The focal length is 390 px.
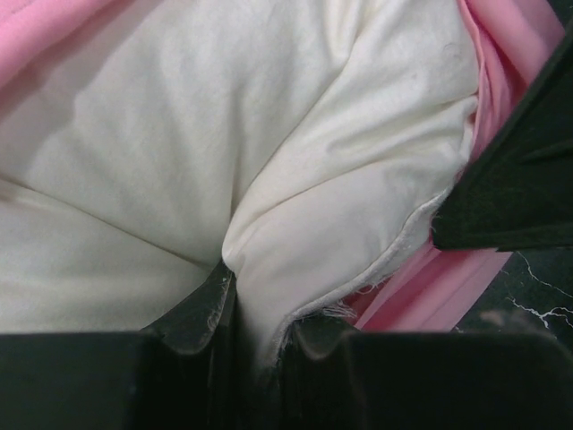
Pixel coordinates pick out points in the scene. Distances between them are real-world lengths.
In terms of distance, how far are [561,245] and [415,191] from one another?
1.54 inches

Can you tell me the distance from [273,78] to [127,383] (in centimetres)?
11.6

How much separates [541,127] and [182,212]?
0.379 feet

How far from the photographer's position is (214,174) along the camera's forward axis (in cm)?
13.6

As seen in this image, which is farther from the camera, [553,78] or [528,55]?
[528,55]

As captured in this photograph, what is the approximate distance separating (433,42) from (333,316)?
0.090 meters

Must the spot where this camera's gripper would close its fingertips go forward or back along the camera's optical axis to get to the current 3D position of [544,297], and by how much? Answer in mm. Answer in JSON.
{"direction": "forward", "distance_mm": 112}

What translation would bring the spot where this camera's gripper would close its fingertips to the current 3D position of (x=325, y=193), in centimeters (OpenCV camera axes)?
(2.2, -2.6, -3.4)

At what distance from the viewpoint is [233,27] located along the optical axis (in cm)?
13.0

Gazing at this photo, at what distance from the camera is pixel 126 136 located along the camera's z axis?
0.137m

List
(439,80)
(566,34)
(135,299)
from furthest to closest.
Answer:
1. (135,299)
2. (439,80)
3. (566,34)

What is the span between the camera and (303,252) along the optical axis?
0.352 ft

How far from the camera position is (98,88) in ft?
0.444

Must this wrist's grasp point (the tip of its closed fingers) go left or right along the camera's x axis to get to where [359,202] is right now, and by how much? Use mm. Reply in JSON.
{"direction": "right", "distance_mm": 32}

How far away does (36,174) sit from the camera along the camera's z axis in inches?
5.44

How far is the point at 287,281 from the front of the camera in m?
0.106

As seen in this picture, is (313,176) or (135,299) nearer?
(313,176)

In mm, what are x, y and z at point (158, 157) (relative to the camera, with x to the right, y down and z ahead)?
(-46, -21, 137)

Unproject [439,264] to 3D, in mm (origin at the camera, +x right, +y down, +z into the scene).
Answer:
(56, 18, 145)

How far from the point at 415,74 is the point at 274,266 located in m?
0.074

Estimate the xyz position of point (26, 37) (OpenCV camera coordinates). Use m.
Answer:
(-0.090, -0.062, 0.128)

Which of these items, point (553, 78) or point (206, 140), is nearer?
point (553, 78)

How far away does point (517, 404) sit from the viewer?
0.101 feet

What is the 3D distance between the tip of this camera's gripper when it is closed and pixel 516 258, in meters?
0.197

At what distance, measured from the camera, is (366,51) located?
12.3 centimetres

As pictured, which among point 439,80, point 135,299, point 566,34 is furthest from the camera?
point 135,299

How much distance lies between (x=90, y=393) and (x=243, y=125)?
0.372 feet
